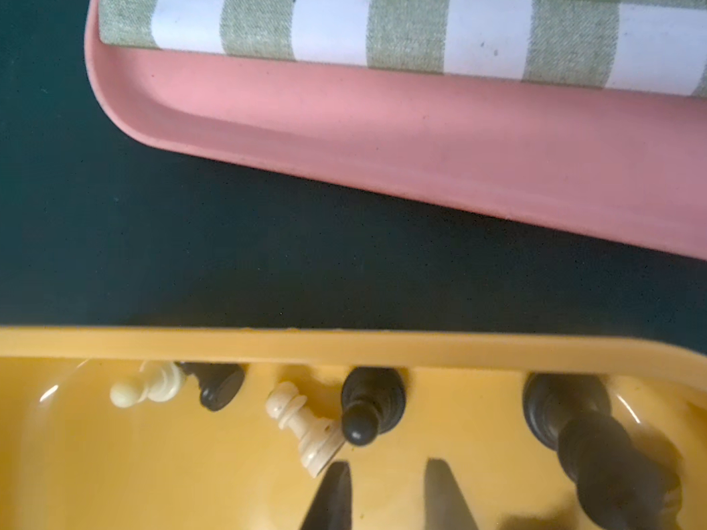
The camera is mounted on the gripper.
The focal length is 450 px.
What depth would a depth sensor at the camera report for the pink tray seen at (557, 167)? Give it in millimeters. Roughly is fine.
136
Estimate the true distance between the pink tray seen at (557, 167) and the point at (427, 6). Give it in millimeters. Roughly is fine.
61
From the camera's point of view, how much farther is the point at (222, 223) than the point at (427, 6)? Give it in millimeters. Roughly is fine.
36
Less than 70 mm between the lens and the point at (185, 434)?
No
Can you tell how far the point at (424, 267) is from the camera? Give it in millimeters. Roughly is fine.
153
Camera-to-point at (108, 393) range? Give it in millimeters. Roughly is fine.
171
